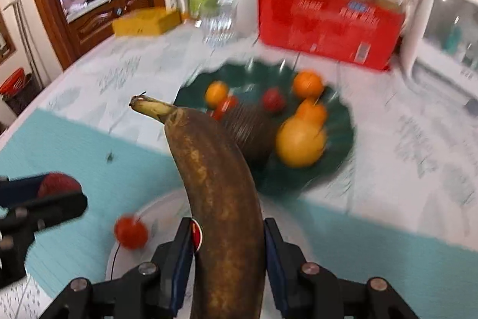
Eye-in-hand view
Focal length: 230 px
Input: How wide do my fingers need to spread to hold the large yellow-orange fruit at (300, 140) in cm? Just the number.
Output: 5.2
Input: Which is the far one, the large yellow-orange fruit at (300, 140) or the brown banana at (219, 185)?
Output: large yellow-orange fruit
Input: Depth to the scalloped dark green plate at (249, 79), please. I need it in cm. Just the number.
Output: 35.2
